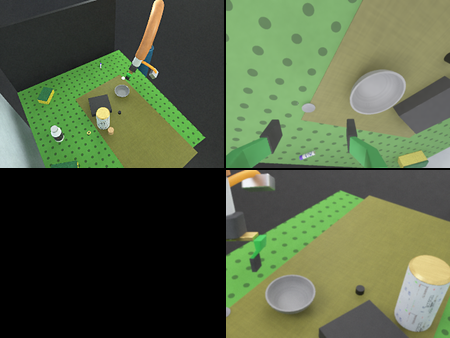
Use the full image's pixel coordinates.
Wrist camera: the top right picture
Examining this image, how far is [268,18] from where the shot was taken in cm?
13.0

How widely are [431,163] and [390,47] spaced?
684 mm

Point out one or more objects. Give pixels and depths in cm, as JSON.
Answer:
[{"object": "coin", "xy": [308, 107], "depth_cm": 21.5}, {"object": "bowl", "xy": [377, 91], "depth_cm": 21.4}, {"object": "box", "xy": [426, 106], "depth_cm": 22.9}, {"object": "battery", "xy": [307, 155], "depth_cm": 31.6}, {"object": "sponge", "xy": [413, 160], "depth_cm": 43.0}]

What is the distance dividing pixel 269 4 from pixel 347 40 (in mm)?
91

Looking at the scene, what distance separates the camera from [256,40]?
0.460 feet

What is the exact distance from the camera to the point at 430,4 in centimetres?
14.4

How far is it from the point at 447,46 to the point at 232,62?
0.303 m

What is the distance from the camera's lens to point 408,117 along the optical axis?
0.243 m

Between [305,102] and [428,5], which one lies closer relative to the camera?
[428,5]

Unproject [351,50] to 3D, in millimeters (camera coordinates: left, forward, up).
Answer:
(-19, 164, 46)

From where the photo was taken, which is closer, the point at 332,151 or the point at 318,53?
the point at 318,53

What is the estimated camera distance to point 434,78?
0.731 feet

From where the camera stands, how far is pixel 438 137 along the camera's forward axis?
0.402 m

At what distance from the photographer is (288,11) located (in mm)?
129

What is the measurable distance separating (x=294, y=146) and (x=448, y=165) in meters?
0.649

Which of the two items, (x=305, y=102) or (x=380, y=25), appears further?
(x=305, y=102)

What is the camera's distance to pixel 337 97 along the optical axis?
0.213 metres

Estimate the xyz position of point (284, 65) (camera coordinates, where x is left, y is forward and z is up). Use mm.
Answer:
(72, 164, 25)
